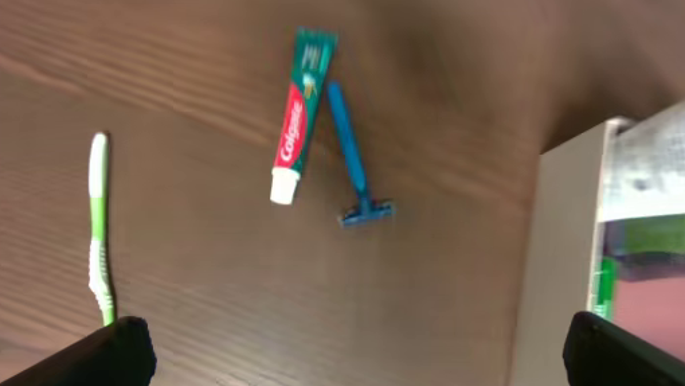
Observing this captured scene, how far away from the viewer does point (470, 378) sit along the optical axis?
320 millimetres

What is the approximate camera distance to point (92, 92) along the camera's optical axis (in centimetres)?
34.7

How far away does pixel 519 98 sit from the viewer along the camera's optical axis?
14.07 inches

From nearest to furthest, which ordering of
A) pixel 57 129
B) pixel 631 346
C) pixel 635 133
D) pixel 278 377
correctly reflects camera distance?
pixel 631 346
pixel 635 133
pixel 278 377
pixel 57 129

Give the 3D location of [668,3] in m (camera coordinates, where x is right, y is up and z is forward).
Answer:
(0.291, 0.169, 0.377)

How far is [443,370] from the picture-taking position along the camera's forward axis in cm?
32.0

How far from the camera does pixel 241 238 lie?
33.1cm

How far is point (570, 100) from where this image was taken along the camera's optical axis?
35.9 cm

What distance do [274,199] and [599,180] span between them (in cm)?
21.5

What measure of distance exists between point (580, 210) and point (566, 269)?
39 millimetres

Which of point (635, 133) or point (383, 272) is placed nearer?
point (635, 133)

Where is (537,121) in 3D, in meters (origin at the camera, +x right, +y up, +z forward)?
(0.161, 0.059, 0.354)

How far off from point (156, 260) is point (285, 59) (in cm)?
18.6

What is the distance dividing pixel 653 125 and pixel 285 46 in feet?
0.87

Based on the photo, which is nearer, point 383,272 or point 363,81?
point 383,272

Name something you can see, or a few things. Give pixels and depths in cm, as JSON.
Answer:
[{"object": "green toothbrush", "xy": [101, 230], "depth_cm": 32.4}, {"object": "container wall", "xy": [560, 275], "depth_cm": 28.1}, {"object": "blue razor", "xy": [352, 160], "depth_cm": 32.6}, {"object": "toothpaste tube", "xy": [292, 114], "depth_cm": 32.7}]

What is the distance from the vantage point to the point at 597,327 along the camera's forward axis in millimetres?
84

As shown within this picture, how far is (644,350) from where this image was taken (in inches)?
2.95
